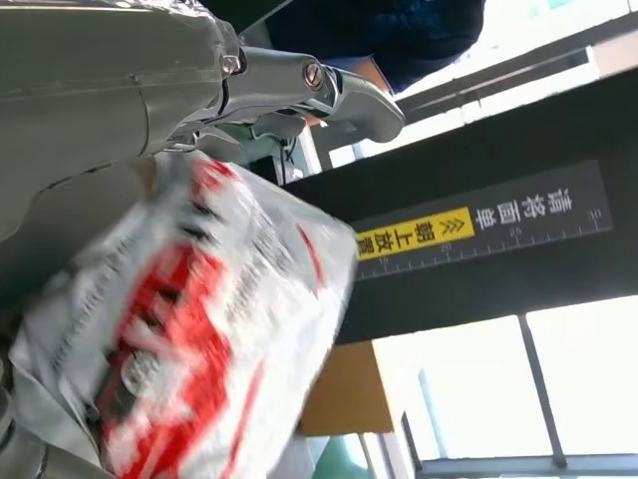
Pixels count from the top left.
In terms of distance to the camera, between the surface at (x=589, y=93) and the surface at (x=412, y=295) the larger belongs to the surface at (x=412, y=295).
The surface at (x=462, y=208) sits 33.8 cm from the camera.
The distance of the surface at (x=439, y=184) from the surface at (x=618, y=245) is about 13.0 cm.
